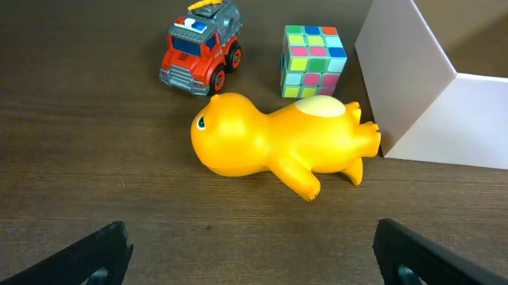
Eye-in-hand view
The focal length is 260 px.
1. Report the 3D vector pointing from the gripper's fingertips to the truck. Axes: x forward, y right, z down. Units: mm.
152, -49, -121
